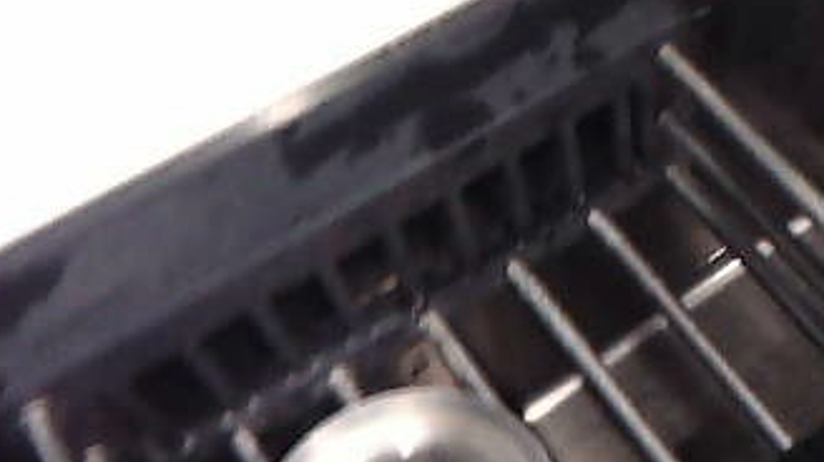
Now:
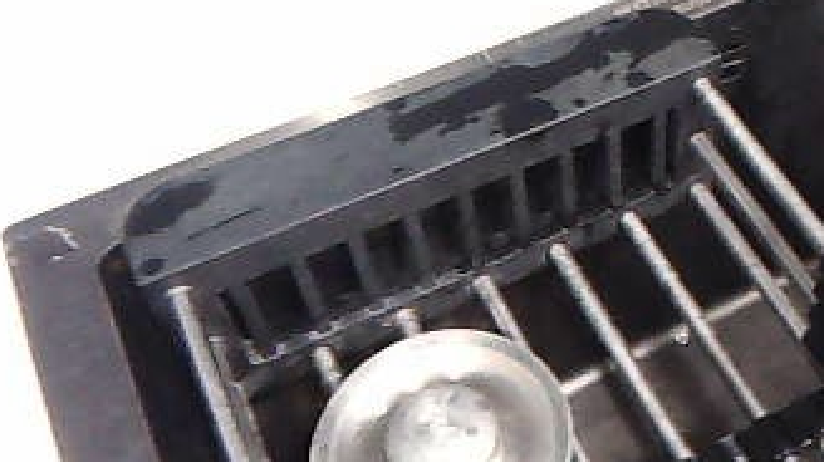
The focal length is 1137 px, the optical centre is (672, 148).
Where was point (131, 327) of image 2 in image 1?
out of view
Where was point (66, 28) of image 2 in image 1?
out of view
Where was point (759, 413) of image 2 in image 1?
[784, 441]
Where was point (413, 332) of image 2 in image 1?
[351, 397]
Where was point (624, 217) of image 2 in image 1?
[590, 217]
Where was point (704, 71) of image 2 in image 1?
[667, 36]
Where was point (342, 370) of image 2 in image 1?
[270, 457]
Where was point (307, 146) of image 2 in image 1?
[179, 199]
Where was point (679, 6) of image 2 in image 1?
out of view
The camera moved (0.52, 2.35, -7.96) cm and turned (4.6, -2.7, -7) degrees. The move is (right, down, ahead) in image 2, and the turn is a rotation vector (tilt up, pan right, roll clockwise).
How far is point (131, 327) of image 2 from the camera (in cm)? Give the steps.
Same point in image 1: out of view, so can't triangulate
Estimated depth ≈ 34.9 cm
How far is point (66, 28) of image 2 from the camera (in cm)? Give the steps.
Same point in image 1: out of view, so can't triangulate
Estimated depth ≈ 43.0 cm
